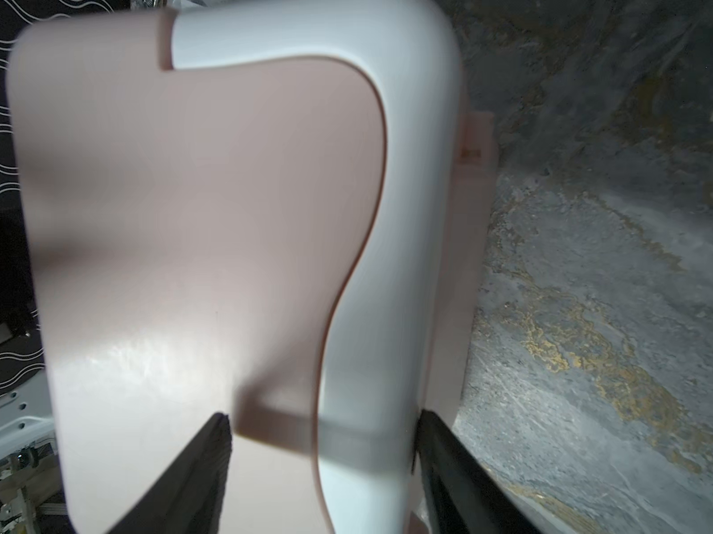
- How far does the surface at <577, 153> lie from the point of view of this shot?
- Somewhere near 18.5 centimeters.
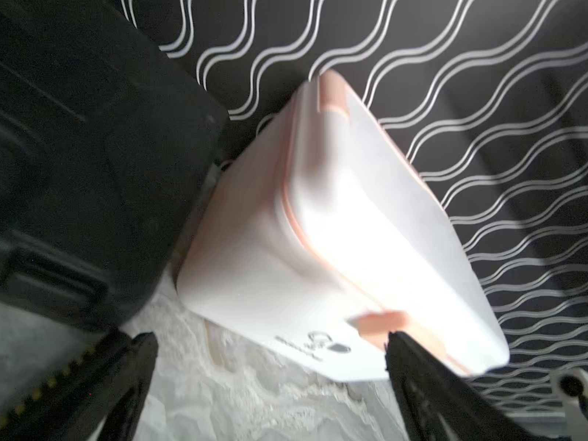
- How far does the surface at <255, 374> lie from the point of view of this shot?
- Somewhere near 20.9 centimeters.
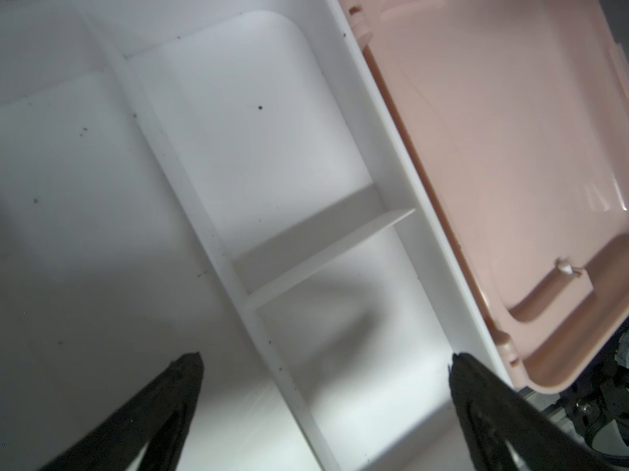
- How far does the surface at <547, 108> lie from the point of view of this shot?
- Somewhere near 13.8 centimeters.
